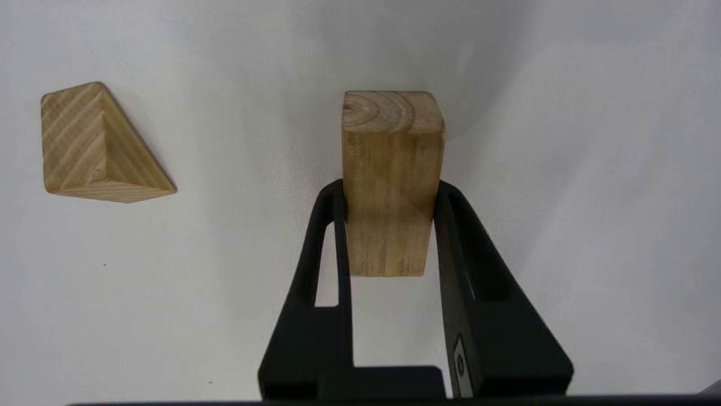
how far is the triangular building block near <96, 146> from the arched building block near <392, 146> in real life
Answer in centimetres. About 10.0 centimetres.
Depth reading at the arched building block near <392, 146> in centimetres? About 10.0 centimetres.
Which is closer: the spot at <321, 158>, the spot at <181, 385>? The spot at <321, 158>.
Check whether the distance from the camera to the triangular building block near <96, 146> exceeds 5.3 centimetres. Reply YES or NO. YES.
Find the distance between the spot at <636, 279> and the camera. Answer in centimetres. About 18.2 centimetres.
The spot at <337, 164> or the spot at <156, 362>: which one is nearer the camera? The spot at <337, 164>.
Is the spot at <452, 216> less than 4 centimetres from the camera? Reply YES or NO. NO.
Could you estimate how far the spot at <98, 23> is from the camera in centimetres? About 11.2 centimetres.
